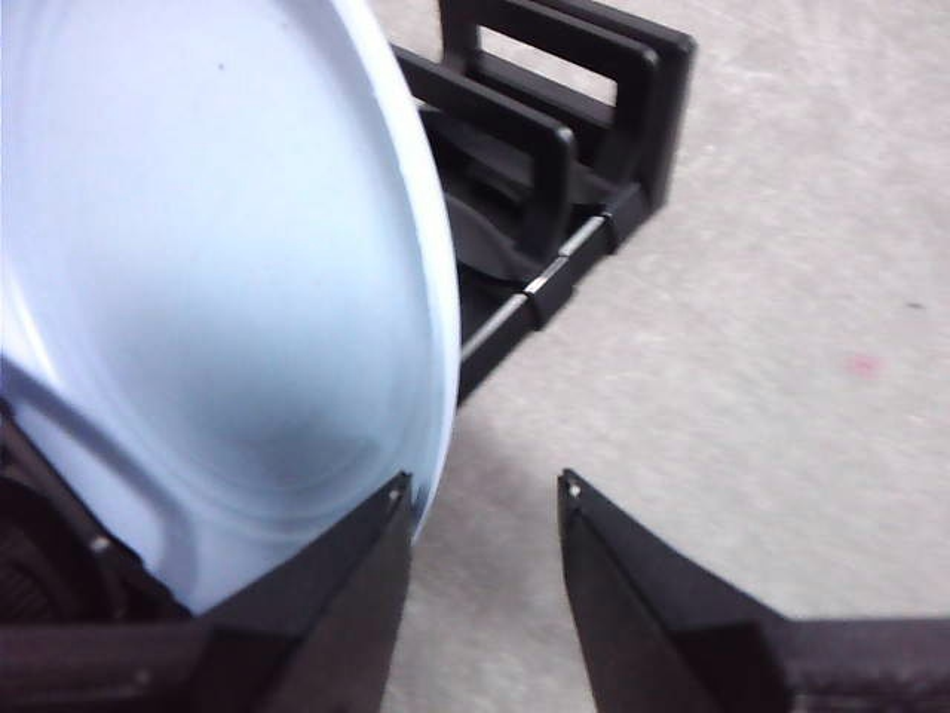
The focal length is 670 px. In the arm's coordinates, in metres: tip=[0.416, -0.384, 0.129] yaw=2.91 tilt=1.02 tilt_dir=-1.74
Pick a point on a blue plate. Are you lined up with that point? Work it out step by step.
Blue plate: pixel (224, 284)
Spot straight below the gripper: (525, 663)
Error right in the picture ≈ -0.061 m
Error up in the picture ≈ 0.057 m
Picture right, in the arm's axes = (cos(yaw), sin(yaw)) = (cos(2.91), sin(2.91)) = (-0.973, 0.230)
Picture up, in the arm's axes = (-sin(yaw), cos(yaw)) = (-0.230, -0.973)
Move = error right * picture right + error up * picture up = -0.061 * (-0.973, 0.230) + 0.057 * (-0.230, -0.973) = (0.046, -0.069) m
Goal = tip + move = (0.416, -0.384) + (0.046, -0.069) = (0.462, -0.453) m
Length of the move = sqrt(0.046^2 + (-0.069)^2) = 0.083 m
Lined up (within 0.02 m)? 0.083 >= 0.02, so no
